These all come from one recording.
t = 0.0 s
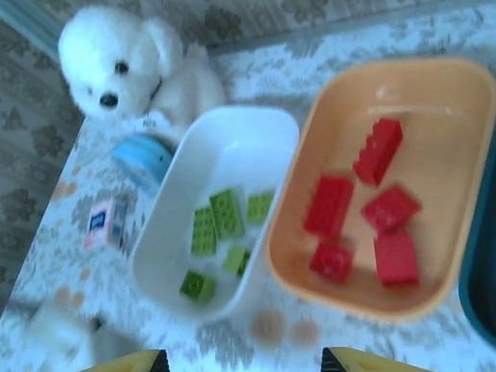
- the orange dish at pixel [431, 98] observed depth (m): 0.38
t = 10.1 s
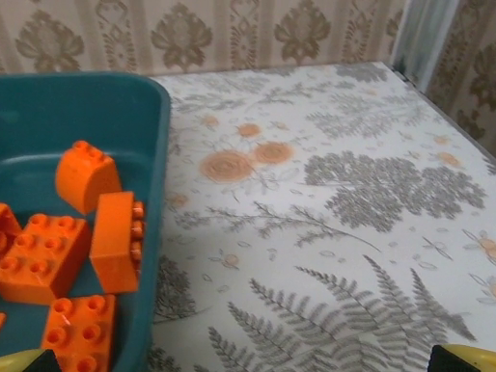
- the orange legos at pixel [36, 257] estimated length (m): 0.05
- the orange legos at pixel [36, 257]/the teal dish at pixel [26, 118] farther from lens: teal dish
